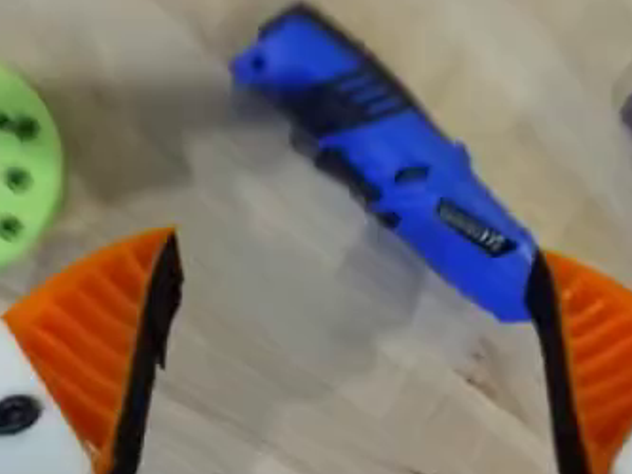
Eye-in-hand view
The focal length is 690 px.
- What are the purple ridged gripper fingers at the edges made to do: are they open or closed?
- They're open, but orange, not purple.
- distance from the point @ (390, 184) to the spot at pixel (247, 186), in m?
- The segment joining the point @ (390, 184) and the spot at pixel (247, 186) has a length of 0.067 metres.
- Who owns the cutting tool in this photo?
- Can't tell from the photo.
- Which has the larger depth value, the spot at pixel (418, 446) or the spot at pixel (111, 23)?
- Depth comparison of the spot at pixel (418, 446) and the spot at pixel (111, 23): the farther is the spot at pixel (418, 446).
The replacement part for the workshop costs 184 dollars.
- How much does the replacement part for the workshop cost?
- The replacement part costs 184 dollars.
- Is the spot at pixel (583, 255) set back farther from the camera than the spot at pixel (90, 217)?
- Yes.
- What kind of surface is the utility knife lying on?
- The utility knife is lying on a pale, wood-look surface.
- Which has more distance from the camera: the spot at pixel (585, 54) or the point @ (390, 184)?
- Out of the point @ (390, 184) and the spot at pixel (585, 54), the one further from the camera is the spot at pixel (585, 54).
